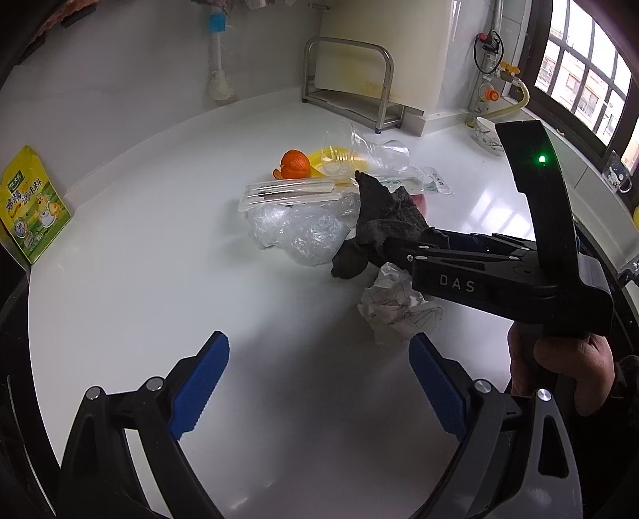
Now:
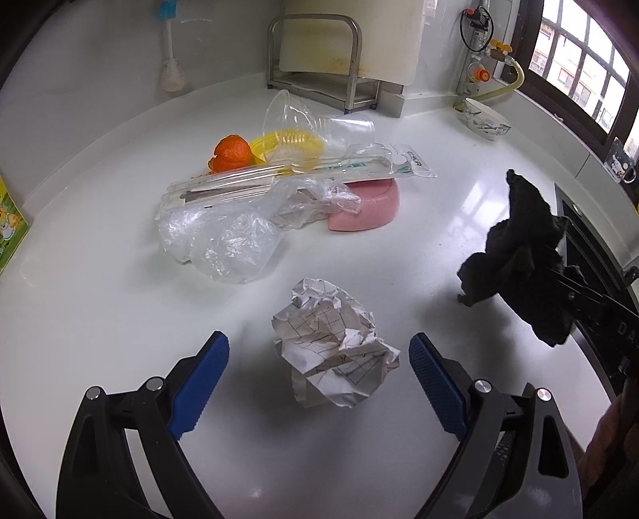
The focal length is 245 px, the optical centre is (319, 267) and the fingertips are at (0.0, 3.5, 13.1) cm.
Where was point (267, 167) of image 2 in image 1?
[327, 178]
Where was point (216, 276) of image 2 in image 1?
[300, 260]
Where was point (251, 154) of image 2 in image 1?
[309, 166]
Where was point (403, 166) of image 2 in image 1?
[430, 185]
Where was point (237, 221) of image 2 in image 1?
[322, 219]
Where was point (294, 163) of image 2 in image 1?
[352, 178]
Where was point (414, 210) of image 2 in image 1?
[437, 220]
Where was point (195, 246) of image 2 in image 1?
[284, 235]
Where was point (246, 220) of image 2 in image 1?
[328, 219]
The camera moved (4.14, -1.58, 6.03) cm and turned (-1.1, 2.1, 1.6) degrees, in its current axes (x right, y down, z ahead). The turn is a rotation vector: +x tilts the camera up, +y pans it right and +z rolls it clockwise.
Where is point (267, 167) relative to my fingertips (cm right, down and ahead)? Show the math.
Same point in image 1: (327, 178)
Lens distortion: too large to triangulate
Depth by eye ≈ 20.4 cm
Right of the camera ≈ -4.7 cm
Down from the camera ≈ -9.0 cm
Offset = (right, down, depth) - fingertips = (-4.7, -9.0, 20.4) - (0.0, 3.5, 13.1) = (-4.7, -12.5, 7.3) cm
Between the fingers? no
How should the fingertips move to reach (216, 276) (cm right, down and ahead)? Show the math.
Same point in image 1: (300, 260)
Lens distortion: too large to triangulate
Depth by eye ≈ 14.2 cm
Right of the camera ≈ -6.4 cm
Down from the camera ≈ 0.6 cm
Offset = (right, down, depth) - fingertips = (-6.4, 0.6, 14.2) - (0.0, 3.5, 13.1) = (-6.4, -2.9, 1.1) cm
Between the fingers? no
